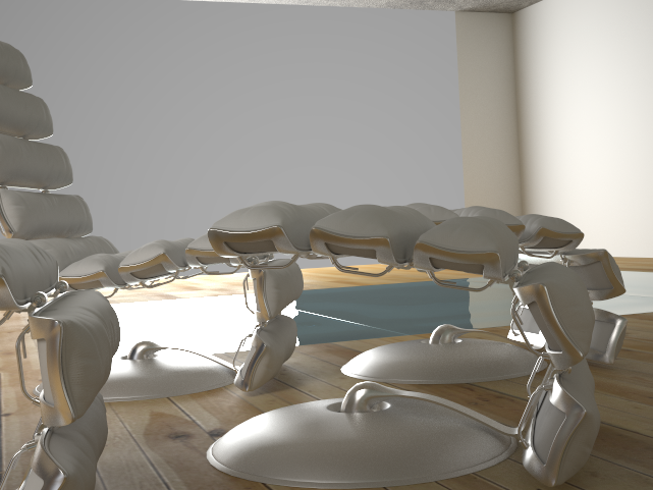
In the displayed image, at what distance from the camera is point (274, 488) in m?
1.38

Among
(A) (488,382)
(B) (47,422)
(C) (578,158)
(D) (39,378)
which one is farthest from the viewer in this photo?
(C) (578,158)

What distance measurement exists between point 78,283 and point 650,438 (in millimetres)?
1313

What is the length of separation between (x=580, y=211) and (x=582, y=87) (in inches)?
44.3

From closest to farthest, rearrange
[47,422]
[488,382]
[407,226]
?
[47,422], [407,226], [488,382]

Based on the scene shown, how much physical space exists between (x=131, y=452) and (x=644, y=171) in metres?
6.58

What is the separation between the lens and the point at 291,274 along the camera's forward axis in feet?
7.75

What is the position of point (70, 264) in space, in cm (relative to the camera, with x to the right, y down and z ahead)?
(-63, 5, 224)

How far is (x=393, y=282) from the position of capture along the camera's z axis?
587 cm

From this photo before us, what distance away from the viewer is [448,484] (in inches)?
53.7

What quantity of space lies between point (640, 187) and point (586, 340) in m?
6.63

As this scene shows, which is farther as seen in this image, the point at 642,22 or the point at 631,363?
the point at 642,22

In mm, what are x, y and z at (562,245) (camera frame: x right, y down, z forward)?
(594, -1, 2281)

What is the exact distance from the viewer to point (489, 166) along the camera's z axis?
902 cm

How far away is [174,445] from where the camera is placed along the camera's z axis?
1.68 m

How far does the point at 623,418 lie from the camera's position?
5.72 feet

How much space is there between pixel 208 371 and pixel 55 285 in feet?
3.05

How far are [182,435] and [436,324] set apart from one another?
1.80m

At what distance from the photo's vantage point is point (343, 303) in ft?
14.8

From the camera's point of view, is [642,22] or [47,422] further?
[642,22]

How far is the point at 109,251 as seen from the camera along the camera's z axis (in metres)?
2.55

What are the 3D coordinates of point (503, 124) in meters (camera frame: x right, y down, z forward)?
(1.78, -1.21, 9.08)

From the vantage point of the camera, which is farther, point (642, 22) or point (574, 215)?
point (574, 215)
